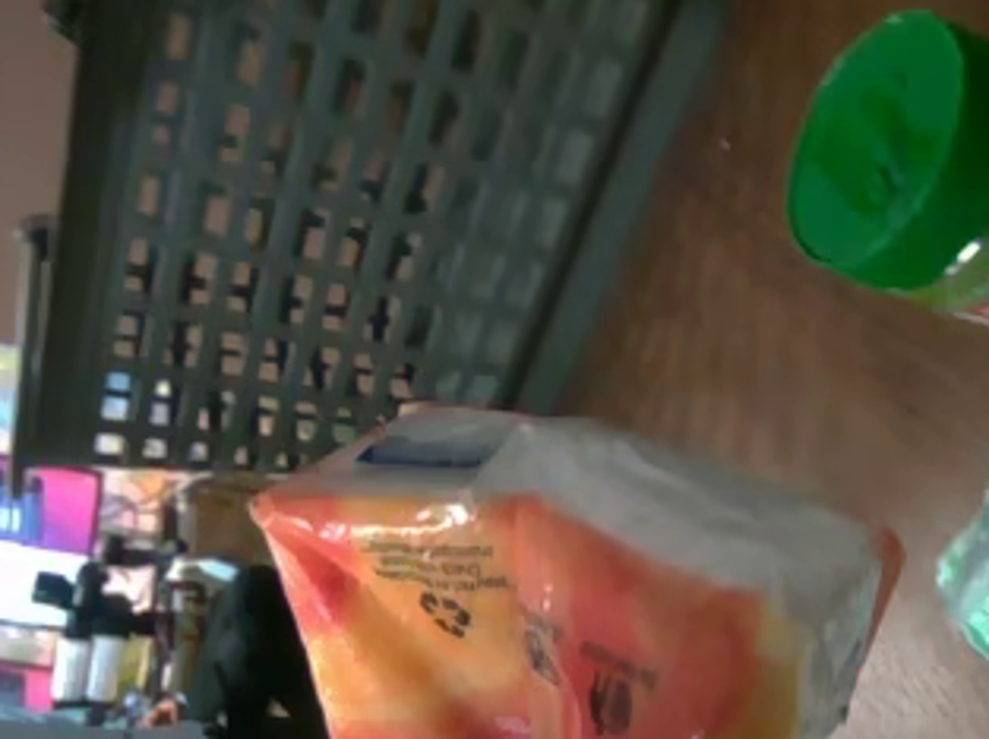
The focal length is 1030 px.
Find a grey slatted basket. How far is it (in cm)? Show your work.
Position in the image: (371, 131)
Endpoints: (61, 214), (636, 214)
Size in pixels = 636 - 61 = 575 px
Physical size ≈ 27.8 cm
Distance = focal length · physical size / size in pixels = 1030 · 27.8 / 575 = 49.8 cm
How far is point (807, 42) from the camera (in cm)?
45.0
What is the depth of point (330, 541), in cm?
10.4
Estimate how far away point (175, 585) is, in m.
2.34
